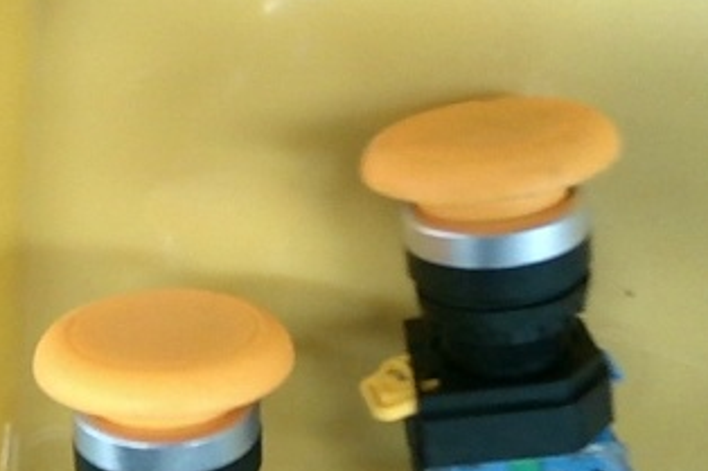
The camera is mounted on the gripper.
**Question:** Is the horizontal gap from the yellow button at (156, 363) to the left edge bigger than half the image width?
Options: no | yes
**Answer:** no

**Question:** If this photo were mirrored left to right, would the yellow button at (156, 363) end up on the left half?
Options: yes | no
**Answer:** no

